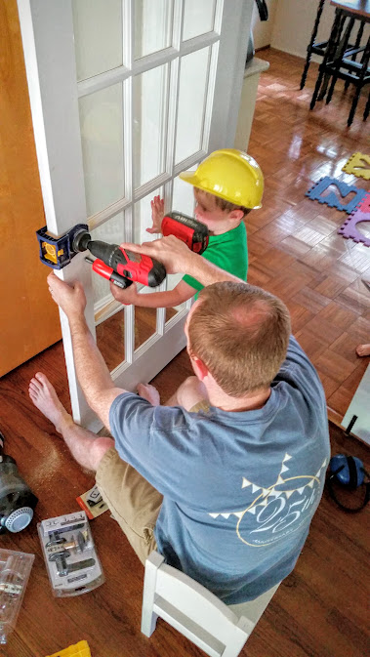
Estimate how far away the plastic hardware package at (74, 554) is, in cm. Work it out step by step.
Endpoints: (61, 515), (80, 595)
Actual span ~ 23.0 cm
Apparent span = sqrt((80 - 61)**2 + (595 - 515)**2) = 82 px
Focal length ~ 540 px
Distance from the camera = focal length * actual span / apparent span = 540 * 23.0 / 82 = 151.5 cm
